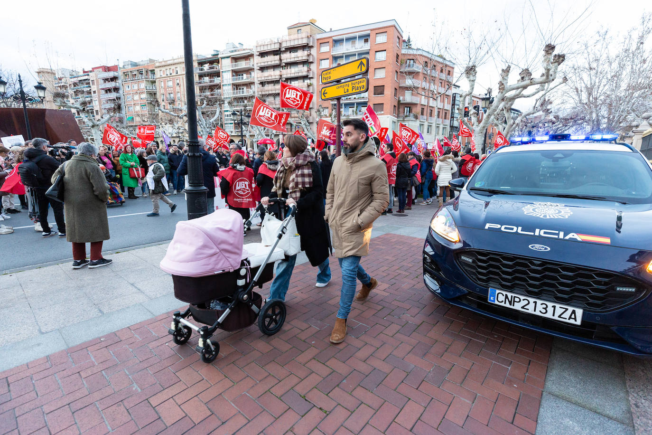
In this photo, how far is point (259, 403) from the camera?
2.32 m

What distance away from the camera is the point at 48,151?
854 cm

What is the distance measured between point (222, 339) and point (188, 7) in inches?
180

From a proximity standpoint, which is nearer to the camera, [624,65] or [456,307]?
[456,307]

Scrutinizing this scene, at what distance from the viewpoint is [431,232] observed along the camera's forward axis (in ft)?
11.2

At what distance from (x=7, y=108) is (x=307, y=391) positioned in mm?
21269

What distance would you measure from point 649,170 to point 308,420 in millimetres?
4219

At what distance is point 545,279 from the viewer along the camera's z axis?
100 inches

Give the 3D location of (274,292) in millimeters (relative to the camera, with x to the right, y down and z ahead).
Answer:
(-578, 838, 3609)

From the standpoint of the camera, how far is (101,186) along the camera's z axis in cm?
494

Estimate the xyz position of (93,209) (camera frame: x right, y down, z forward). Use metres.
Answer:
(-3.58, -0.13, 4.96)

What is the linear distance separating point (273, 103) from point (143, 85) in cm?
4237

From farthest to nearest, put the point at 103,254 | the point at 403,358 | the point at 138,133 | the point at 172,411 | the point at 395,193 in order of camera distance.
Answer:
1. the point at 138,133
2. the point at 395,193
3. the point at 103,254
4. the point at 403,358
5. the point at 172,411

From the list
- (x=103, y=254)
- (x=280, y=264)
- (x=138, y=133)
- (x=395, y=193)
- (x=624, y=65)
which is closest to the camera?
(x=280, y=264)

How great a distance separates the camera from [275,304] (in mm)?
3180

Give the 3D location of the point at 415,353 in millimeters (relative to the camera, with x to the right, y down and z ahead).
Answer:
(809, 1223, 2895)

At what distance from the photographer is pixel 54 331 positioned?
10.7 feet

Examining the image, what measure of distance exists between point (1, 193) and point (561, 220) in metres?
11.6

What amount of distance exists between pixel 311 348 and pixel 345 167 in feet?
5.72

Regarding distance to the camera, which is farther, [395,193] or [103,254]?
[395,193]

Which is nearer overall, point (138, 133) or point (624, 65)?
point (138, 133)

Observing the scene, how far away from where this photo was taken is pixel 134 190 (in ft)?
43.1

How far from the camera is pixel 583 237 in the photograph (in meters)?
2.52
